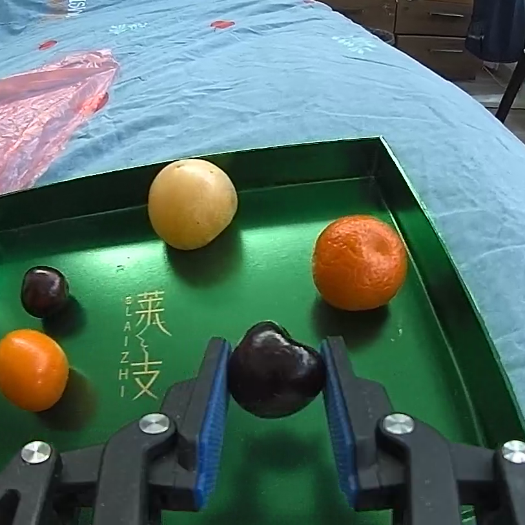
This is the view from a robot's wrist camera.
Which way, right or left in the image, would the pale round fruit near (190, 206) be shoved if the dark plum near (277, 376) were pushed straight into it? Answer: Left.
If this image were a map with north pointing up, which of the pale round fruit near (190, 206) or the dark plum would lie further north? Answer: The pale round fruit.
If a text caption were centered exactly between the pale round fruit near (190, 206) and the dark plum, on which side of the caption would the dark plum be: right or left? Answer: Right.
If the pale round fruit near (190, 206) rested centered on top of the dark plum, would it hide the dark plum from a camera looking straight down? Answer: Yes.
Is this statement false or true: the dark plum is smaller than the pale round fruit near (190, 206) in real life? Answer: True.
